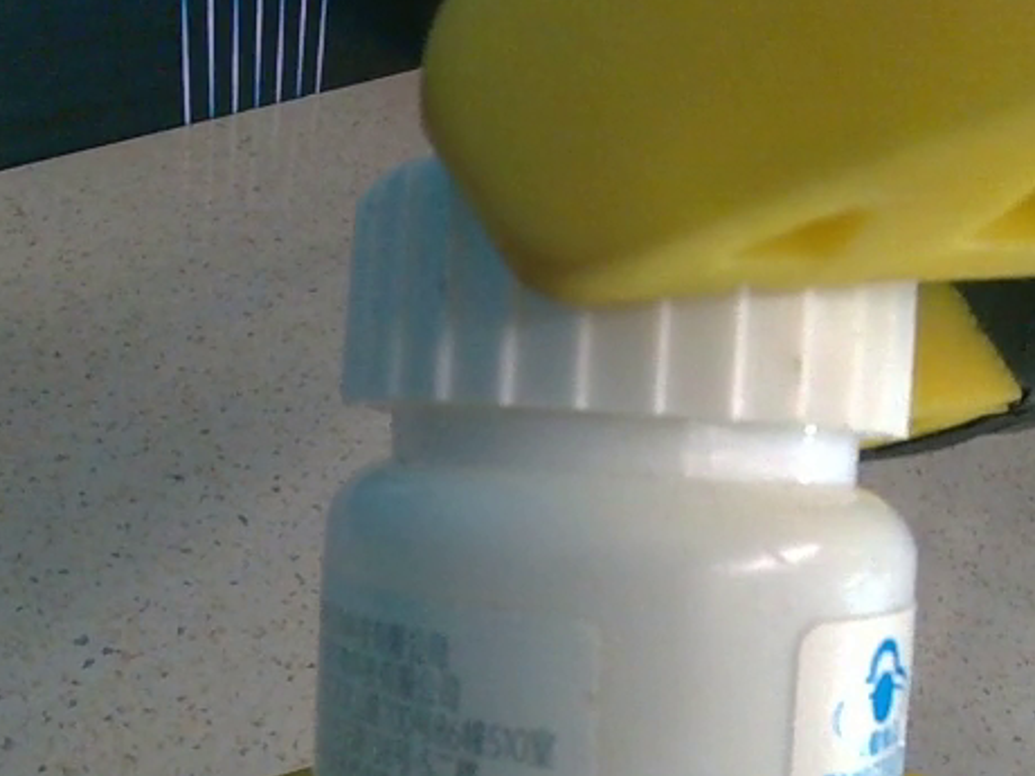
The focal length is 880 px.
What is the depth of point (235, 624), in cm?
30.3
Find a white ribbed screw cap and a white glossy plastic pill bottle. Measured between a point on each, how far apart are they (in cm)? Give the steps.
White ribbed screw cap: at (617, 352), depth: about 5.5 cm
White glossy plastic pill bottle: at (595, 714), depth: about 5.3 cm
Offset in the image plane: about 2.2 cm
Depth offset = 5.5 - 5.3 = 0.2 cm
Total distance = sqrt(offset in the image plane^2 + depth offset^2) = sqrt(2.2^2 + 0.2^2) = 2.2 cm
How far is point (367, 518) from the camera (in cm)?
6.1
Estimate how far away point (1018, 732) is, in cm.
37.3
